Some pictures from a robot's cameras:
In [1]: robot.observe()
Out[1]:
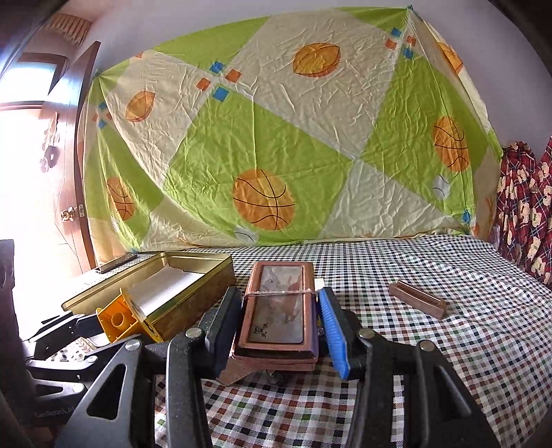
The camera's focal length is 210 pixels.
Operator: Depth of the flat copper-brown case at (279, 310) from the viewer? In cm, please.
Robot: 11.0
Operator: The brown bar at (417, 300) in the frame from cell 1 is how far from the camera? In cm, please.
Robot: 22.6
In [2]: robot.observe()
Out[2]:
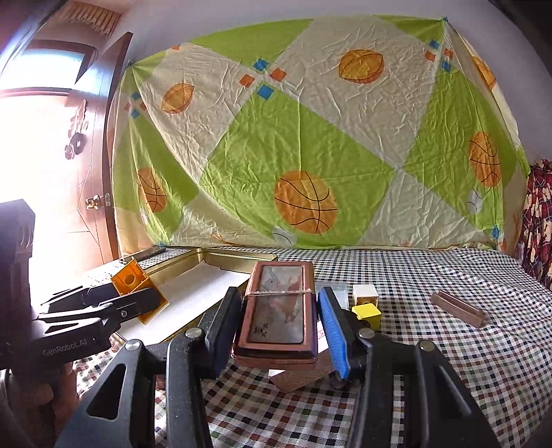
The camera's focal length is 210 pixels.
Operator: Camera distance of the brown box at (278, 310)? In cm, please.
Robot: 11.0
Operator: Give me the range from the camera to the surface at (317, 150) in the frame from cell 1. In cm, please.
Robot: 47.2
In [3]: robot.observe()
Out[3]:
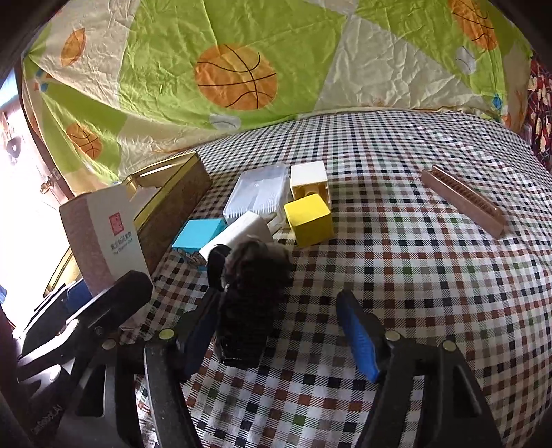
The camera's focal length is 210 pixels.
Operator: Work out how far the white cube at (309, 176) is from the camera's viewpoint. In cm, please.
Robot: 17.3
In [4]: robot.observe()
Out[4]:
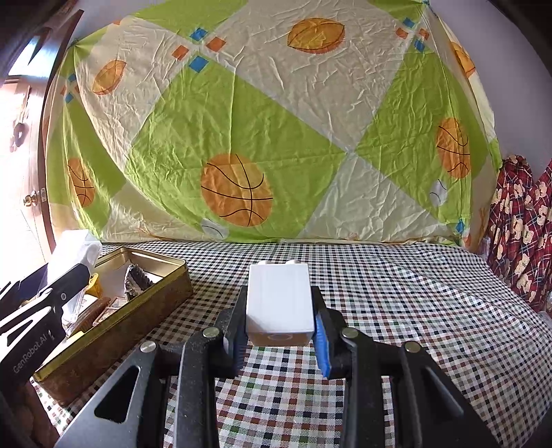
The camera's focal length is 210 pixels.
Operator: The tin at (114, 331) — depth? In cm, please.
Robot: 16.1
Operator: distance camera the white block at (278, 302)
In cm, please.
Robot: 9.7
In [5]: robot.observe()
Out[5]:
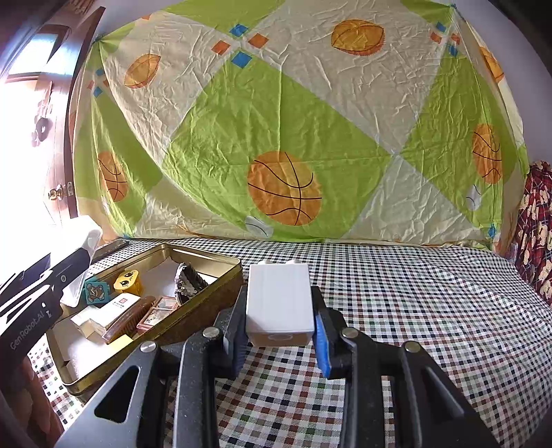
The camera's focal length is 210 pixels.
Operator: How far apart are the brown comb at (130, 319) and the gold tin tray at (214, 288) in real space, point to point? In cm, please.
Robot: 11.7
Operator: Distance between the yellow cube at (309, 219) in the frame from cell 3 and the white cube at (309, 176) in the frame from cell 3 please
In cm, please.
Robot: 4.8
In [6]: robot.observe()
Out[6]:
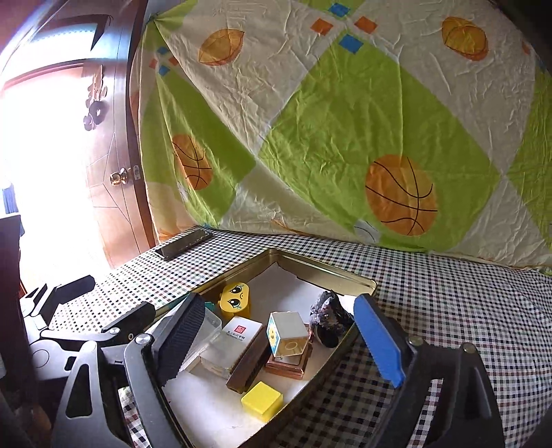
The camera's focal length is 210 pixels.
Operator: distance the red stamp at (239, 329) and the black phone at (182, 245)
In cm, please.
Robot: 35.3
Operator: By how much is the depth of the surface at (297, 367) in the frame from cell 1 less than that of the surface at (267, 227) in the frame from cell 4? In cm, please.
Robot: 36.7
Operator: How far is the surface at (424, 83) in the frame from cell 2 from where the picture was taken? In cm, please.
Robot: 35.4
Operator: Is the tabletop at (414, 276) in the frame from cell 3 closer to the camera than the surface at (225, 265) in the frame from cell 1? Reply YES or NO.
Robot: YES
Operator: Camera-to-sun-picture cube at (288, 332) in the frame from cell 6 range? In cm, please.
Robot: 19.0
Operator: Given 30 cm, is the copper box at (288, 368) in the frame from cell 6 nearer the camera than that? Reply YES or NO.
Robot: YES
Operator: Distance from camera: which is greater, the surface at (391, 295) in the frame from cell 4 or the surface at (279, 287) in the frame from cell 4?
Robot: surface at (391, 295) in the frame from cell 4
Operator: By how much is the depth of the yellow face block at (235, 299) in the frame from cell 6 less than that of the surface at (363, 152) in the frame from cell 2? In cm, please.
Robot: 17.9
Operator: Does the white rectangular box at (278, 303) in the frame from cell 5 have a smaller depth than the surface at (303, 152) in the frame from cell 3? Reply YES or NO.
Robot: YES
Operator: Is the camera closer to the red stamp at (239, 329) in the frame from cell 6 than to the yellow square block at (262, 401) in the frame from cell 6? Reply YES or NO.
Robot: NO
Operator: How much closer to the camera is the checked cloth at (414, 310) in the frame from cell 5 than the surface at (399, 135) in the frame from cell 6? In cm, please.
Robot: 6.6
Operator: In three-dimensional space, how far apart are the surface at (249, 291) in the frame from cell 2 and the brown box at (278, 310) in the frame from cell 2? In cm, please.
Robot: 2.2
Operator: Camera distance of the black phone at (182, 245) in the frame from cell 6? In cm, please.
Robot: 50.6
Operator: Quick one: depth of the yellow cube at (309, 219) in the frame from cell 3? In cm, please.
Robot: 14.6
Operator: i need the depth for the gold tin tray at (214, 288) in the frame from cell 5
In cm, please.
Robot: 24.0
